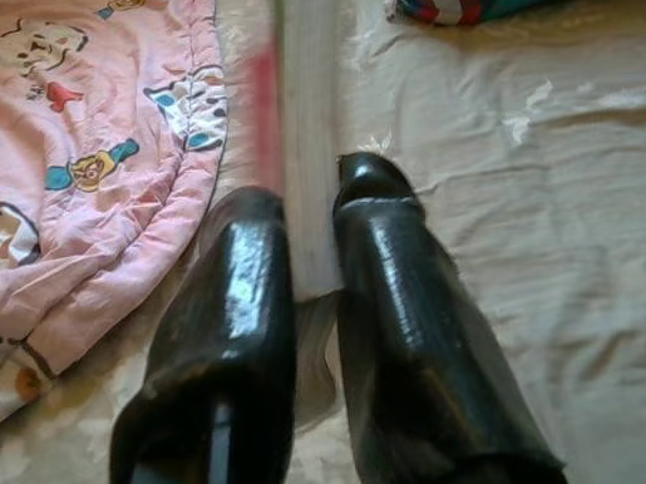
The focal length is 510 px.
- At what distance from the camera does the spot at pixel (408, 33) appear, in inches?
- 31.9 in
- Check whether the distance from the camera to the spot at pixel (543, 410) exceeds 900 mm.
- No
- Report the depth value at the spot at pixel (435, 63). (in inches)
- 29.5 in
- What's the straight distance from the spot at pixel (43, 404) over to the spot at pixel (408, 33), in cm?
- 72.2 cm
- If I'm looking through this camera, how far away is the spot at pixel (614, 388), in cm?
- 40.7 cm
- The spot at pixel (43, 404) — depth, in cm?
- 41.0 cm
